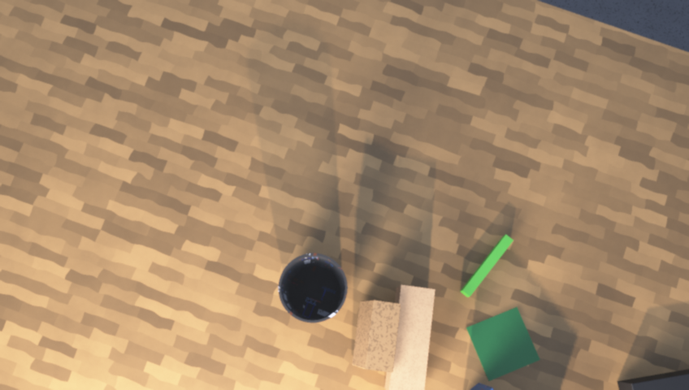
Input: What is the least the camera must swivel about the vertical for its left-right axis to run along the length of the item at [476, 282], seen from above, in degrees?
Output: 51°
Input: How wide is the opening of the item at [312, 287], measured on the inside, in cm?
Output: 8.2cm
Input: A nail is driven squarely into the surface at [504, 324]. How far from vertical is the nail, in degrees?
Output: 0°
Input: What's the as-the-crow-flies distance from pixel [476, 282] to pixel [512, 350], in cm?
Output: 10.8cm
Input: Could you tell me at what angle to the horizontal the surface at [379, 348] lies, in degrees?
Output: 11°
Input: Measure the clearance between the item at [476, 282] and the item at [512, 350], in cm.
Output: 3.8cm
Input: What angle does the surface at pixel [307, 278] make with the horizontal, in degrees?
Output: 0°
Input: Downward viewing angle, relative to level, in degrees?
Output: 79°
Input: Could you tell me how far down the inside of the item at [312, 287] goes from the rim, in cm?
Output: 10.0cm
